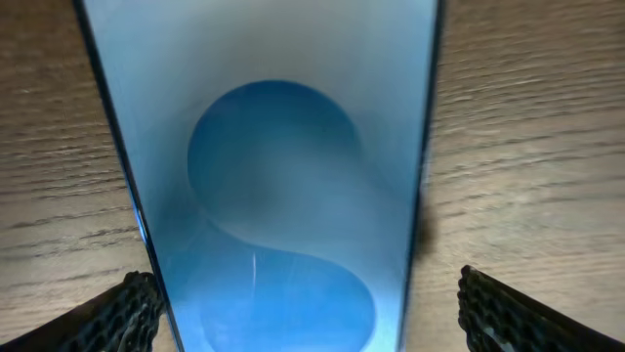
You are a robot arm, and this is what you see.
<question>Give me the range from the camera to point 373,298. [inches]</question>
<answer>Approximately 4 in.</answer>
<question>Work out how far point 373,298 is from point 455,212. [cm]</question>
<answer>~4 cm</answer>
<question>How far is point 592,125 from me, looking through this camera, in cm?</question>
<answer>9 cm, roughly.</answer>
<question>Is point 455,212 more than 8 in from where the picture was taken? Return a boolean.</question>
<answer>false</answer>
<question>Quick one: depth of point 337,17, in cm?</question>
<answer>The depth is 7 cm.</answer>
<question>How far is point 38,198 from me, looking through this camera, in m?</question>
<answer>Point 38,198 sits about 0.09 m away.</answer>
